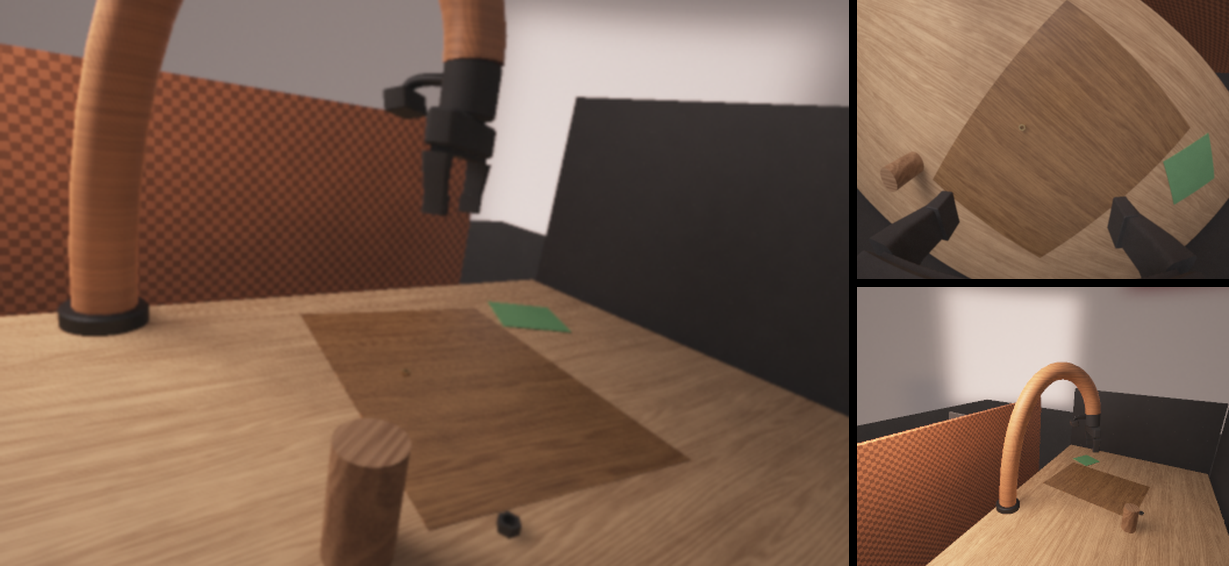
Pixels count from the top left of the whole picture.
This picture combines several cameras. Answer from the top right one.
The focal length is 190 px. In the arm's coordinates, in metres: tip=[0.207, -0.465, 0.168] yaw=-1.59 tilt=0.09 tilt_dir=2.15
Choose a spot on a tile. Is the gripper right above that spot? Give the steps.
Tile: pixel (1190, 169)
Where the gripper would land: (1050, 135)
Offset right in the picture ≈ 0.261 m
Offset up in the picture ≈ -0.056 m
Picture right, in the arm's axes = (cos(yaw), sin(yaw)) = (cos(-1.59), sin(-1.59)) = (-0.019, -1.000)
Picture up, in the arm's axes = (-sin(yaw), cos(yaw)) = (1.000, -0.019)
Move = offset right · picture right + offset up · picture up = 0.261 · (-0.019, -1.000) + (-0.056) · (1.000, -0.019) = (-0.061, -0.260) m
Goal = tip + move = (0.207, -0.465) + (-0.061, -0.260) = (0.146, -0.725) m
Length of the move = √((-0.061)² + (-0.260)²) = 0.267 m
Lined up (within 0.02 m)? 0.267 ≥ 0.02, so no
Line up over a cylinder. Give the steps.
Cylinder: pixel (901, 171)
Where the gripper would land: (1050, 135)
Offset right in the picture ≈ -0.256 m
Offset up in the picture ≈ -0.060 m
Picture right, in the arm's axes = (cos(yaw), sin(yaw)) = (cos(-1.59), sin(-1.59)) = (-0.019, -1.000)
Picture up, in the arm's axes = (-sin(yaw), cos(yaw)) = (1.000, -0.019)
Move = offset right · picture right + offset up · picture up = -0.256 · (-0.019, -1.000) + (-0.060) · (1.000, -0.019) = (-0.055, 0.257) m
Goal = tip + move = (0.207, -0.465) + (-0.055, 0.257) = (0.152, -0.208) m
Length of the move = √((-0.055)² + 0.257²) = 0.263 m
Lined up to begin with (within 0.02 m)? 0.263 ≥ 0.02, so no
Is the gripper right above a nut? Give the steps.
Nut: pixel (1020, 128)
Where the gripper would land: (1050, 135)
Offset right in the picture ≈ -0.045 m
Offset up in the picture ≈ 0.008 m
Picture right, in the arm's axes = (cos(yaw), sin(yaw)) = (cos(-1.59), sin(-1.59)) = (-0.019, -1.000)
Picture up, in the arm's axes = (-sin(yaw), cos(yaw)) = (1.000, -0.019)
Move = offset right · picture right + offset up · picture up = -0.045 · (-0.019, -1.000) + 0.008 · (1.000, -0.019) = (0.009, 0.045) m
Goal = tip + move = (0.207, -0.465) + (0.009, 0.045) = (0.216, -0.420) m
Length of the move = √(0.009² + 0.045²) = 0.046 m
Lined up (within 0.02 m)? 0.046 ≥ 0.02, so no
